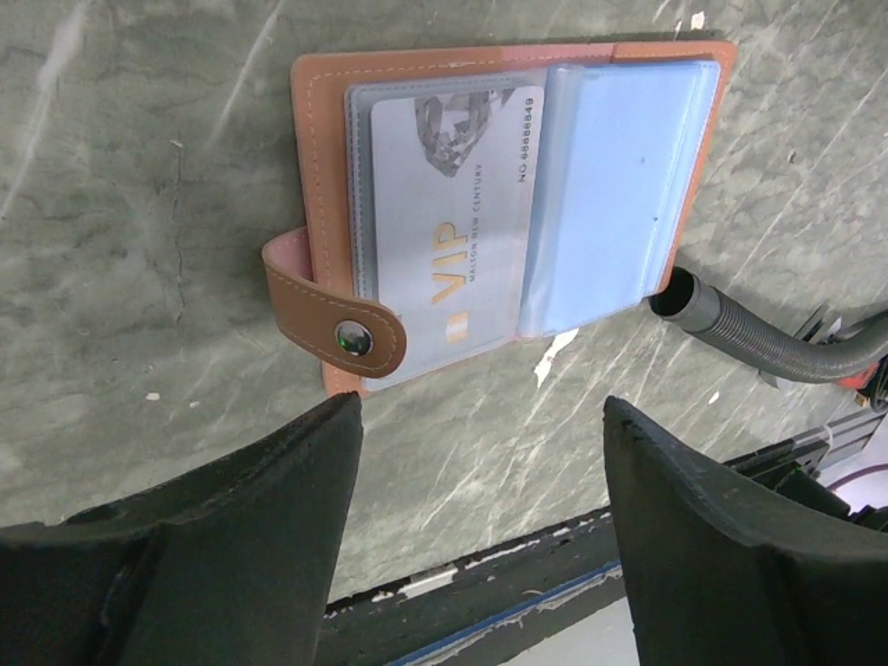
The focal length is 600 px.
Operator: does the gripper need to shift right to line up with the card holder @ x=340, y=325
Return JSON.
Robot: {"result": false}
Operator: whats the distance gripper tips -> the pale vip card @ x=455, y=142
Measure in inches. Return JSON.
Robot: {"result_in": 2.8}
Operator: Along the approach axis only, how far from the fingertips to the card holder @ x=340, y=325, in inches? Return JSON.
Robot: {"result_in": 0.3}
